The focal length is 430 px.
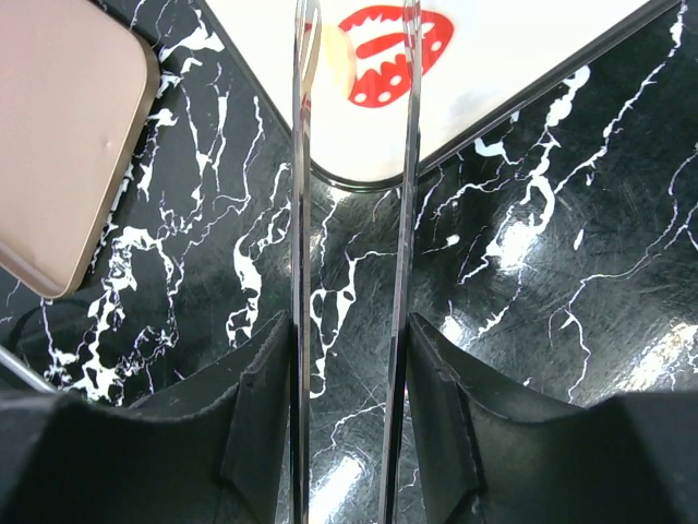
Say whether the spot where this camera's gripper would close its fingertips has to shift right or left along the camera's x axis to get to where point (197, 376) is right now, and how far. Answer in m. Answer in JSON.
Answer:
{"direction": "left", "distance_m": 0.032}

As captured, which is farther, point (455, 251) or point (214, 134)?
point (214, 134)

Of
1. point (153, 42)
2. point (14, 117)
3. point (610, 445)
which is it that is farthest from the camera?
point (14, 117)

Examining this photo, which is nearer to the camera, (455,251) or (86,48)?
(455,251)

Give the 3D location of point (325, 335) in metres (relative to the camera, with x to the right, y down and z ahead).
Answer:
(-0.016, 0.041, 0.252)

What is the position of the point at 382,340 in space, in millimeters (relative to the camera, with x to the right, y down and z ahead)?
(16, 42, 243)

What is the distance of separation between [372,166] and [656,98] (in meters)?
0.13

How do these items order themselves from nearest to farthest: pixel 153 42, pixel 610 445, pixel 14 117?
pixel 610 445 → pixel 153 42 → pixel 14 117

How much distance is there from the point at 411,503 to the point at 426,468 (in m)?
0.19

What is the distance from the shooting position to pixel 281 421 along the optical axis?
120mm

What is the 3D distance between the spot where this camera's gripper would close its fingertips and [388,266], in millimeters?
88

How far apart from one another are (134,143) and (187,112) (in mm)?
39

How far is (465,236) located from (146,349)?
8.84 inches

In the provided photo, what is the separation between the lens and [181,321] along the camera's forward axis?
27.9cm

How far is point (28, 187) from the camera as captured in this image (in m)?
0.28

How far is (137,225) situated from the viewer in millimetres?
271

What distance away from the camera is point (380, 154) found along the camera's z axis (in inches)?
8.31

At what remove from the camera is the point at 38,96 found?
26.2 cm

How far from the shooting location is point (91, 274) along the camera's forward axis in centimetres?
29.1

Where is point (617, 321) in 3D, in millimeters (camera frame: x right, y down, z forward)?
(130, 27, 207)

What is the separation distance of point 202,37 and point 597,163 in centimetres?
21.4

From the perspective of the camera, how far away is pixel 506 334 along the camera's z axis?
0.22 meters

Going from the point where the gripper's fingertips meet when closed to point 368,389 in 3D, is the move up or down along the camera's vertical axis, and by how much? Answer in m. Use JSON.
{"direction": "down", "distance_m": 0.053}

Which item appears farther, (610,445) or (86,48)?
(86,48)

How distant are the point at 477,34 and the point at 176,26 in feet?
0.53

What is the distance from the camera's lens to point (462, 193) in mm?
214

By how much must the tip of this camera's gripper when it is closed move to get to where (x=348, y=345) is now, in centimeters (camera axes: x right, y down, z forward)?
(-0.1, 2.7, 10.0)
